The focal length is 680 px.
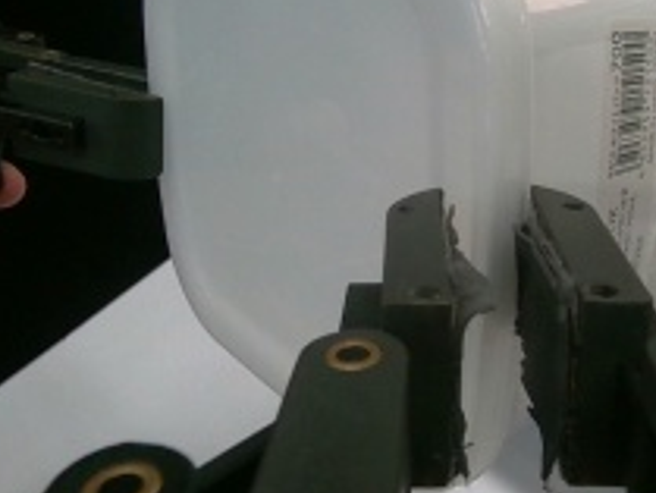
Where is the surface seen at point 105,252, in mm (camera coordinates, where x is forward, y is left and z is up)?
(1144, 346, -8)

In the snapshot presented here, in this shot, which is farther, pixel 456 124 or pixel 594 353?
pixel 456 124

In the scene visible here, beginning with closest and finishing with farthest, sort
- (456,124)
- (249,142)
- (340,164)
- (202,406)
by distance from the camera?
(456,124)
(340,164)
(249,142)
(202,406)

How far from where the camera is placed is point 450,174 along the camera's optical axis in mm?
111

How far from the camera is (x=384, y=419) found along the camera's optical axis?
6.1 cm

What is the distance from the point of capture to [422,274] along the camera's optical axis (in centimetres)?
8.2

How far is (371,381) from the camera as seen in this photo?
0.218ft

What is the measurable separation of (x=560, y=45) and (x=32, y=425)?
48.2 cm

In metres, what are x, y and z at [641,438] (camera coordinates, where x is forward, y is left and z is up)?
(0.071, -0.034, -0.021)

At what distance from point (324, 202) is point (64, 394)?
41.0 cm

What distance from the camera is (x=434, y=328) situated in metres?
0.076

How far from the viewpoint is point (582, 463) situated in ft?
0.255

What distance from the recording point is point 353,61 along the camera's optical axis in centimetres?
13.2

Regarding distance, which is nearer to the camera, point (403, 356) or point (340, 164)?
point (403, 356)

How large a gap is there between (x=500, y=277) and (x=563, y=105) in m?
0.035

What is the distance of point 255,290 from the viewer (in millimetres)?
194

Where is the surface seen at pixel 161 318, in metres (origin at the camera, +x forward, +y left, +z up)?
(0.533, 0.120, -0.053)

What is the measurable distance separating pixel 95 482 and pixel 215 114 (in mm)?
138

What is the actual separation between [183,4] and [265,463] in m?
0.151

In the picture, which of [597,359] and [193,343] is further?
[193,343]

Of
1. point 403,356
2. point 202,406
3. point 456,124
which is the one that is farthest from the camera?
point 202,406

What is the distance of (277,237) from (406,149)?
65 mm

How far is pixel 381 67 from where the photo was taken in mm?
123
